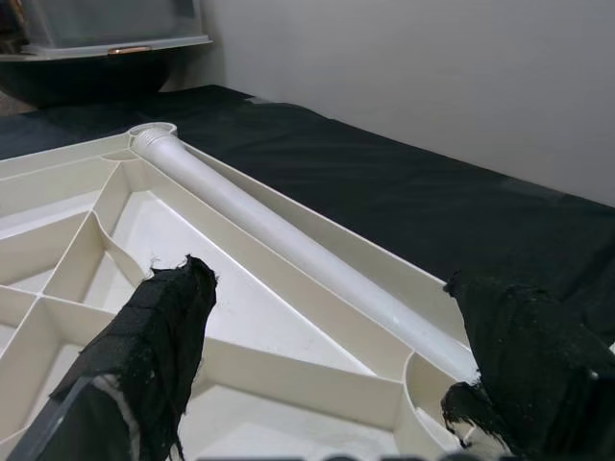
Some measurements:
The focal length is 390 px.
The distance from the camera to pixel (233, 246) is 11.6 in.
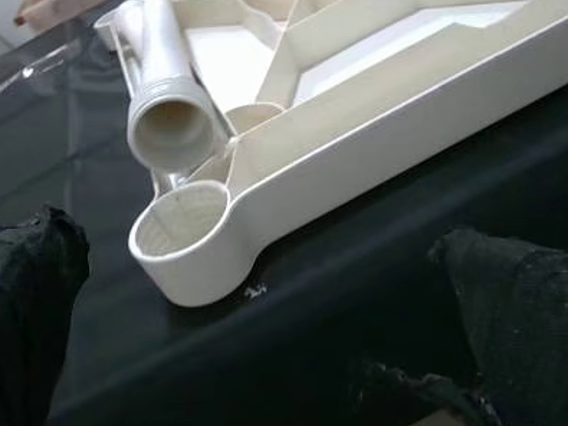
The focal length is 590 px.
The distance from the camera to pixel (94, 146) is 19.3 in.
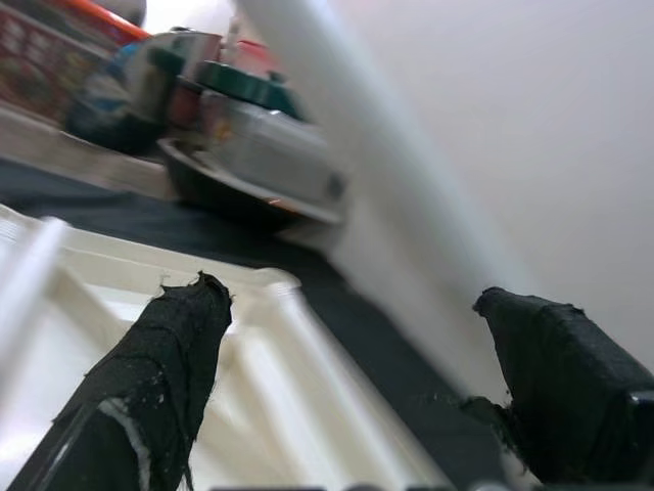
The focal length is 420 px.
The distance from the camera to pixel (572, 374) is 2.7 in.
